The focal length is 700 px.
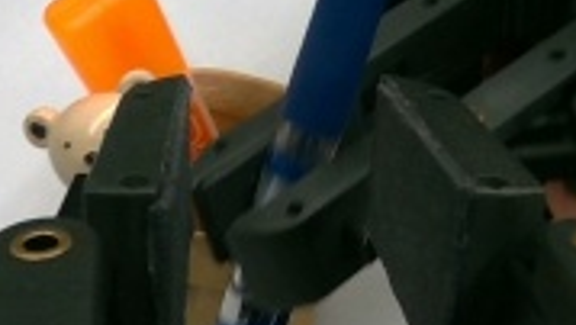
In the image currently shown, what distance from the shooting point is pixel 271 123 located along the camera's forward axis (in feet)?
0.45

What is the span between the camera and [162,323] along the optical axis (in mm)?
80

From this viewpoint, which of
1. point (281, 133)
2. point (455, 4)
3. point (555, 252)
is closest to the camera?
point (555, 252)

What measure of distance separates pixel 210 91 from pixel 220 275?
6.3 cm

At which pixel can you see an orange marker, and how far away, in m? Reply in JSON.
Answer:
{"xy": [120, 30], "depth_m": 0.164}

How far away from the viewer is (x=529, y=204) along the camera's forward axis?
0.248 feet

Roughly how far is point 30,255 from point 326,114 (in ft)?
0.18

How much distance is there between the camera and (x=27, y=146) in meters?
0.28

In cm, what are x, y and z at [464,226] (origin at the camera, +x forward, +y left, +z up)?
(7.6, -1.9, -0.7)

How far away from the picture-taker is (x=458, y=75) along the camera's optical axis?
0.560 feet

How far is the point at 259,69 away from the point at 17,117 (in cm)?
11.7

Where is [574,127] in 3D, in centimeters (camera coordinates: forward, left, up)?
(13.1, -5.2, 0.6)

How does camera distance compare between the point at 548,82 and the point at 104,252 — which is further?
the point at 548,82

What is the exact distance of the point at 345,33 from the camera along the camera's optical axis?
105 millimetres

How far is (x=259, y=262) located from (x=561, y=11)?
95mm

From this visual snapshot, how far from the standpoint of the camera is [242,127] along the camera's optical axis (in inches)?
5.48

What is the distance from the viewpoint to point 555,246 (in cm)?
7.3

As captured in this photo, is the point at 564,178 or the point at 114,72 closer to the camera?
the point at 564,178
